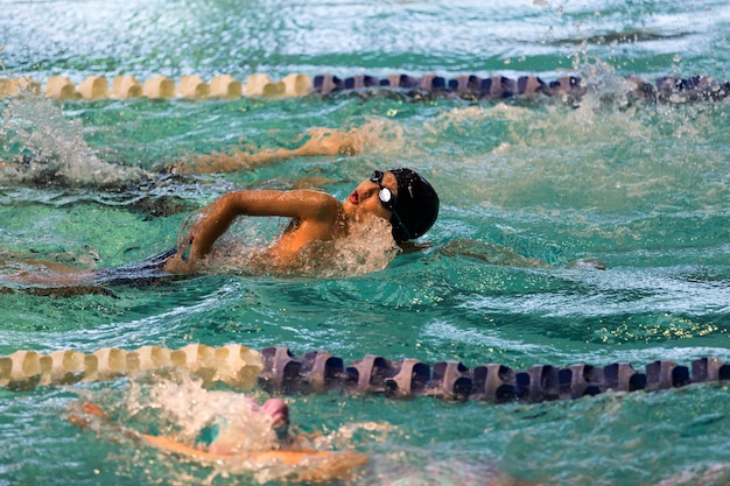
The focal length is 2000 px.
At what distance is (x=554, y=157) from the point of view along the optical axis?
10680mm

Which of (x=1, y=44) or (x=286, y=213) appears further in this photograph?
(x=1, y=44)

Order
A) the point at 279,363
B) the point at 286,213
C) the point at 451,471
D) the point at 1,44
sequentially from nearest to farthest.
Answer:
the point at 451,471 → the point at 279,363 → the point at 286,213 → the point at 1,44

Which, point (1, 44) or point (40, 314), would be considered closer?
point (40, 314)

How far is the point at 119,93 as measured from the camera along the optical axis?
1318 cm

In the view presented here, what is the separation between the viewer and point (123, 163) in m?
10.4

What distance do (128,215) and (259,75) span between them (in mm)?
4336

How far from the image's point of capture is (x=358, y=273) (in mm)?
7930

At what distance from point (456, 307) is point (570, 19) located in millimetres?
9857

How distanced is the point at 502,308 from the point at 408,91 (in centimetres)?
553

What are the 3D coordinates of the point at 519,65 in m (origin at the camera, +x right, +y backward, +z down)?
(1.14, -14.77, -1.31)

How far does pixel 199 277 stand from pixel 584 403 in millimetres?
2311

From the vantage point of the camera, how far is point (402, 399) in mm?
6102

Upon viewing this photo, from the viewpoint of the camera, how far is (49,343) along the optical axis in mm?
6957

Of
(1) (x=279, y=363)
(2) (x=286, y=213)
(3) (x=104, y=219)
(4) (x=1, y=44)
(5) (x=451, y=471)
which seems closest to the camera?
(5) (x=451, y=471)

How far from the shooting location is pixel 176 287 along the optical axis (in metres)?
7.72

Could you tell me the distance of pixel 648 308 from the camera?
748cm

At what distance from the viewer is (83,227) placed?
9078 mm

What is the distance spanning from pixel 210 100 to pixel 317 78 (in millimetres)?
737

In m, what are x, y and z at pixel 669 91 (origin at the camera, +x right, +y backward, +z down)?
(1.92, -12.59, -0.95)

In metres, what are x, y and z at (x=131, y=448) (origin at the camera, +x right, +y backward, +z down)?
(-0.63, -5.41, 0.55)

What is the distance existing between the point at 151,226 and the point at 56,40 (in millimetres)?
7400

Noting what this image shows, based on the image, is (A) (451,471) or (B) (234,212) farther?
(B) (234,212)
